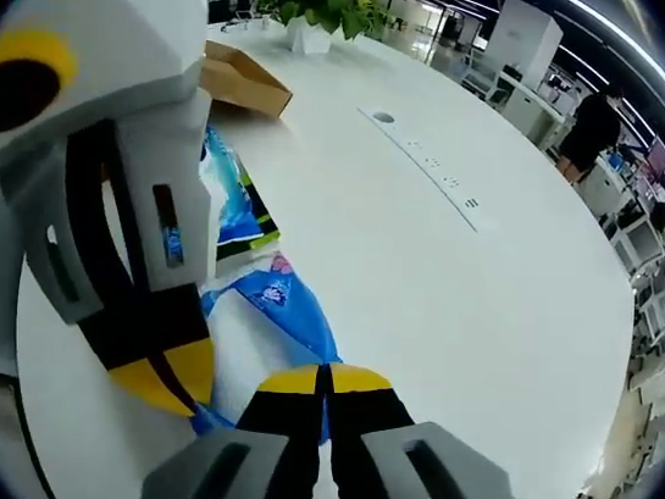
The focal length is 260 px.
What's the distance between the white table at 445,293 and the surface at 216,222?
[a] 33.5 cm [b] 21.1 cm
b

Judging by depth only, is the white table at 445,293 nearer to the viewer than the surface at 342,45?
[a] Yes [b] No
a

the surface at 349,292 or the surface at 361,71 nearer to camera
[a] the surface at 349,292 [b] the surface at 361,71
a

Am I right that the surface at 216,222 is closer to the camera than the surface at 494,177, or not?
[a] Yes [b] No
a

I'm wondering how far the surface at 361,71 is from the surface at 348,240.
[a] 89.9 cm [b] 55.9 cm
b

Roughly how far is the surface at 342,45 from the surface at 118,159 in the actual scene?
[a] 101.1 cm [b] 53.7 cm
a

